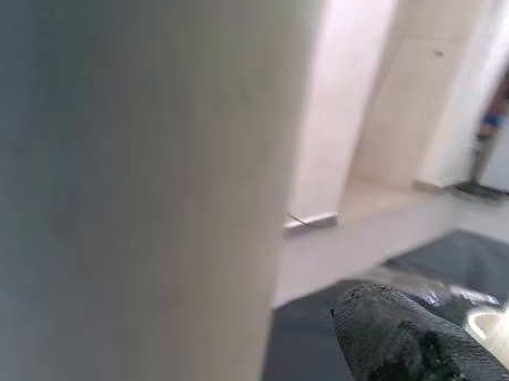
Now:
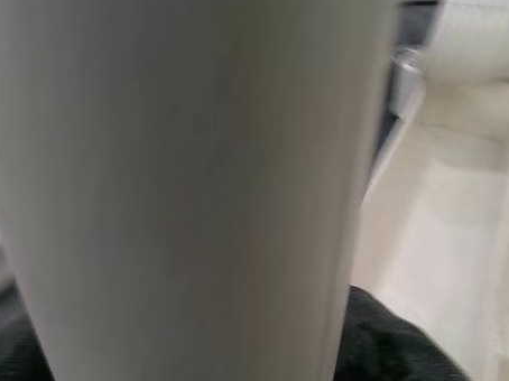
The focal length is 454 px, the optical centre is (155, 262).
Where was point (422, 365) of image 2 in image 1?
on the gripper
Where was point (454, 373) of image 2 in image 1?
on the gripper
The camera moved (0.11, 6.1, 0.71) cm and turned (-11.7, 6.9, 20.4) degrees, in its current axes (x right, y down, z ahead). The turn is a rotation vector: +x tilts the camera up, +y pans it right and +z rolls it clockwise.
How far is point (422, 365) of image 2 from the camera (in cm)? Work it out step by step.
Same point in image 1: it moves with the camera, so can't triangulate
Depth by eye ≈ 6.3 cm
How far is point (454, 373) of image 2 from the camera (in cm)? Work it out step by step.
Same point in image 1: it moves with the camera, so can't triangulate
Depth by eye ≈ 6.3 cm
